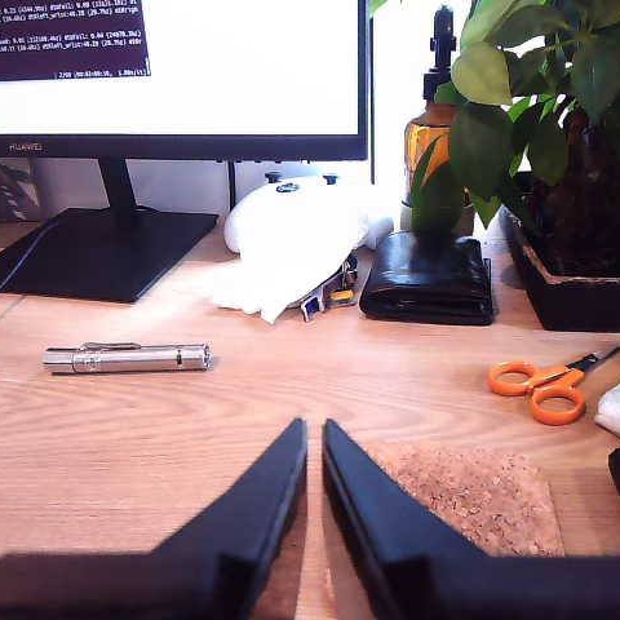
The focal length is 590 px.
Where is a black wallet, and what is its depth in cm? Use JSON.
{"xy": [423, 280], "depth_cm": 42.9}
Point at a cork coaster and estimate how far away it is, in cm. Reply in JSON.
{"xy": [492, 496], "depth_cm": 27.9}
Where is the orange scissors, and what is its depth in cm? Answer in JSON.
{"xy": [563, 377], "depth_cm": 34.8}
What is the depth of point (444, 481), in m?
0.289
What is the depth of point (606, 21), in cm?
30.9
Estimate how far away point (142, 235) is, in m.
0.588
